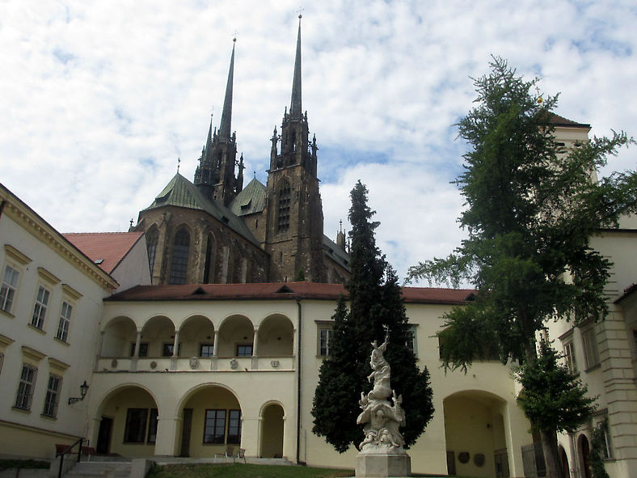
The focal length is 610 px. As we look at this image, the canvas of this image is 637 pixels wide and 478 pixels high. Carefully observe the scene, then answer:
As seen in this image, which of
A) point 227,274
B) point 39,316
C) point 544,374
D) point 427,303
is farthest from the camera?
point 227,274

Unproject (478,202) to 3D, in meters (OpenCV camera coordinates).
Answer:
(5.51, -1.26, 20.79)

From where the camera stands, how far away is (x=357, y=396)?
81.8 feet

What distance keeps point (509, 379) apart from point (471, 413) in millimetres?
3316

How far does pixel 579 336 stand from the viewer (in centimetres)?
2380

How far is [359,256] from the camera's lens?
27.6m

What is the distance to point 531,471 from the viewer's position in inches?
1072

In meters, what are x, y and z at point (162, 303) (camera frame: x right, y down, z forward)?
(-8.25, 3.41, 32.25)

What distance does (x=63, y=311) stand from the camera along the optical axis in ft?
92.8

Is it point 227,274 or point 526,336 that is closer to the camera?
point 526,336

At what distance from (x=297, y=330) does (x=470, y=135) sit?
1385cm

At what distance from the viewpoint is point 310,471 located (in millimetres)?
22237

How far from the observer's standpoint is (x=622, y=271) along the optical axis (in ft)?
74.7

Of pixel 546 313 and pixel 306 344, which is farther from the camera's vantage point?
pixel 306 344

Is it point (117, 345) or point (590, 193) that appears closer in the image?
point (590, 193)

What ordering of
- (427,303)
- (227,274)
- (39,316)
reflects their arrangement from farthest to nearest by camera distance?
(227,274), (427,303), (39,316)

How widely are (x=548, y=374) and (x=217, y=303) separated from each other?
59.9 feet

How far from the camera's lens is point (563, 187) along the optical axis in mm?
20174

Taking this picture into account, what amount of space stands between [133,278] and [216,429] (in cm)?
1067

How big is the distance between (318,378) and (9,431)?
43.2ft

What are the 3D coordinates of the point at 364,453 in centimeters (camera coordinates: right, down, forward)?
(136, 625, 1778)

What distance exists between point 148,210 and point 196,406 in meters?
29.3

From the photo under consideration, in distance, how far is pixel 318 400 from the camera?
84.2ft
